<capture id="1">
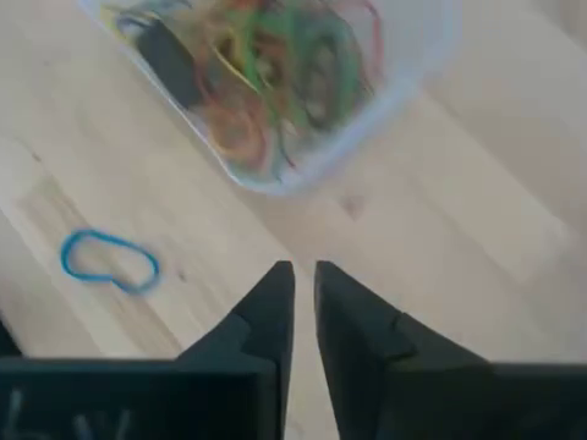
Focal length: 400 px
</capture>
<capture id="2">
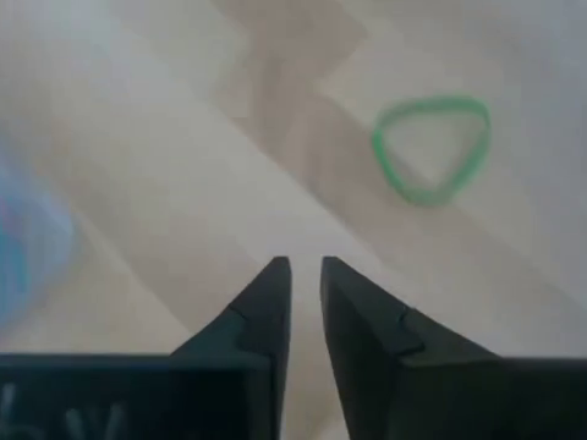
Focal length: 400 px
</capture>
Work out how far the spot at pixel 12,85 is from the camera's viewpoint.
Around 230mm.
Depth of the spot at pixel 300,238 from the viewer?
Somewhere near 204mm.
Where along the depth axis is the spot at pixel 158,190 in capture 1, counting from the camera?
Approximately 275mm.
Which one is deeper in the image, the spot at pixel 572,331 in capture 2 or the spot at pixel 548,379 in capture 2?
The spot at pixel 572,331 in capture 2 is more distant.
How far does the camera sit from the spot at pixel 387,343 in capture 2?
Roughly 65mm.
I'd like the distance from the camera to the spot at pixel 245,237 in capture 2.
The spot at pixel 245,237 in capture 2 sits about 205mm away.
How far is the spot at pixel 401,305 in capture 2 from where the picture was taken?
I'd say 80mm.
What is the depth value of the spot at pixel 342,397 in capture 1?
Close to 83mm.
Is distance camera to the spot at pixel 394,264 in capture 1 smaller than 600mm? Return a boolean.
True
